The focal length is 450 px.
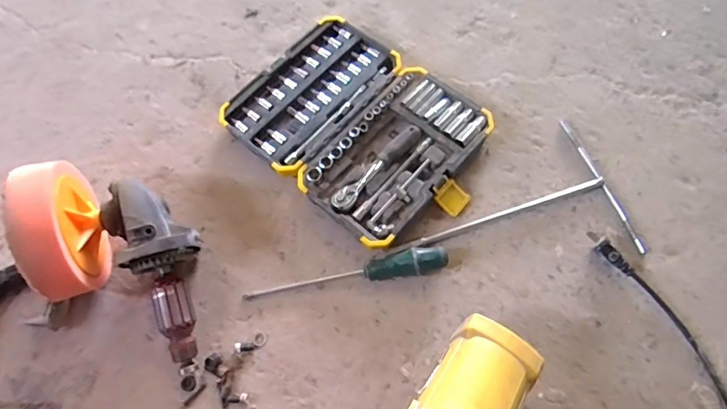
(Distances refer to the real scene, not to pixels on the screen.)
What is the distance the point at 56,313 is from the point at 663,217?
0.739 meters

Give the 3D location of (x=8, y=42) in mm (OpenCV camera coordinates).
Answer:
(-587, -269, 749)

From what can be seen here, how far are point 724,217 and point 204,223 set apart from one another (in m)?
0.642

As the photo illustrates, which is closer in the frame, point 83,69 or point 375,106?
point 375,106

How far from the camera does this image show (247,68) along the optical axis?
689 mm

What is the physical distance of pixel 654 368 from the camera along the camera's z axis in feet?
1.595

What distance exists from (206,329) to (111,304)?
0.409 ft

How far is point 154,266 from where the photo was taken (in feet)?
1.641

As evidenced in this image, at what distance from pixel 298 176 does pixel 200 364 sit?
24.6 cm

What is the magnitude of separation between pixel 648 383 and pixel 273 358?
16.05 inches

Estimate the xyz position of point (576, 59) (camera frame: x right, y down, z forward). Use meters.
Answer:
(0.309, -0.211, 0.657)

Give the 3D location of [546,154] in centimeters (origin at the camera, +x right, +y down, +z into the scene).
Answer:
(24.0, -6.6, 59.3)

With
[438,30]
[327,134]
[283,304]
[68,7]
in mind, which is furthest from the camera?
[68,7]

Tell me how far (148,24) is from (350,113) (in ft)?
1.285

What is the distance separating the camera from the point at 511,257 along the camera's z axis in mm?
544

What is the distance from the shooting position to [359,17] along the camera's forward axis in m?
0.708

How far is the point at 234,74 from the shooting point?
0.680m

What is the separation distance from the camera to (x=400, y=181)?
0.562 m

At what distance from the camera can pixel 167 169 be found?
0.620m

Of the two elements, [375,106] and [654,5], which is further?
[654,5]

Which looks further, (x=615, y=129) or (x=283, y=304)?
(x=615, y=129)

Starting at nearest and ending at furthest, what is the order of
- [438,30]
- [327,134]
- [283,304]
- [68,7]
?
[283,304]
[327,134]
[438,30]
[68,7]

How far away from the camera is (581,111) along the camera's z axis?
616mm
